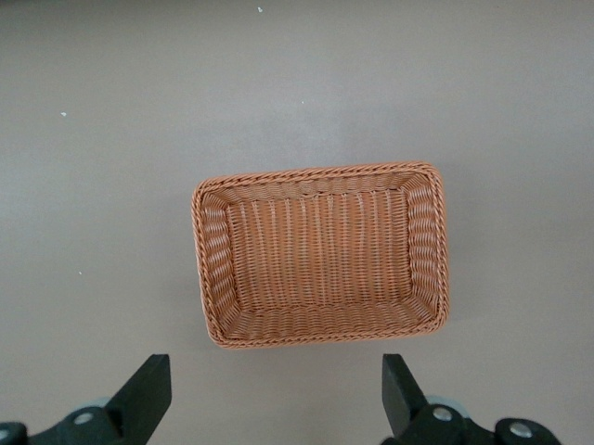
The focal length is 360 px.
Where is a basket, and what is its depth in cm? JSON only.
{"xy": [314, 255], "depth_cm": 55.5}
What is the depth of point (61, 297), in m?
0.572
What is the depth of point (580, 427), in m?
0.586
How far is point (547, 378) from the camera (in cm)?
57.8
